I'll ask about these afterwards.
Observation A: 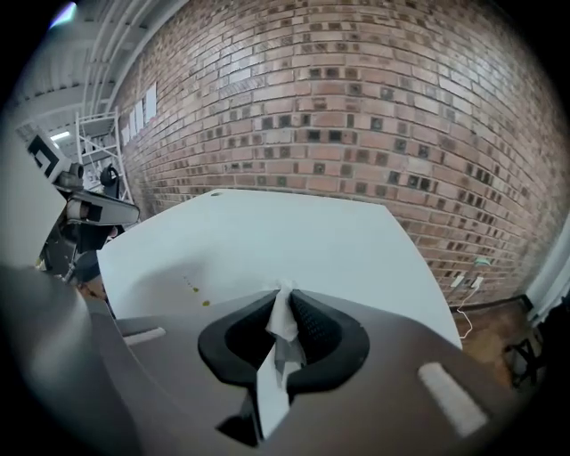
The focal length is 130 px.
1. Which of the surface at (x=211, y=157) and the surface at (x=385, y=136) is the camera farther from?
The more distant is the surface at (x=211, y=157).
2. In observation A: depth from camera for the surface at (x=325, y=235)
Somewhere near 10.9 inches.
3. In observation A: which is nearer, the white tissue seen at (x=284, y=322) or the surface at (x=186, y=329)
It's the white tissue seen at (x=284, y=322).
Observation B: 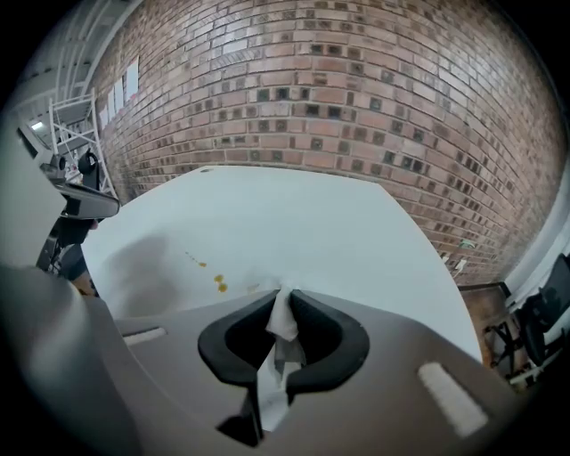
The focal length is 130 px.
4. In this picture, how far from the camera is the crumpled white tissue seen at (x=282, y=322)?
Roughly 3.2 inches from the viewpoint.
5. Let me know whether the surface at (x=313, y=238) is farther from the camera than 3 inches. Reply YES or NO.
YES.
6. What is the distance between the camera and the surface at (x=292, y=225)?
Maybe 8.4 inches.
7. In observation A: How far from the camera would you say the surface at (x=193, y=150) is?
I'd estimate 24.5 inches.
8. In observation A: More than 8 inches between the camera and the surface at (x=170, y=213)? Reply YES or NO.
YES.
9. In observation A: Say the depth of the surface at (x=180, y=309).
Looks like 5.0 inches.
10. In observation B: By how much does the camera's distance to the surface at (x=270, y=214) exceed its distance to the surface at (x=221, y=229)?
I'd say 1.6 inches.
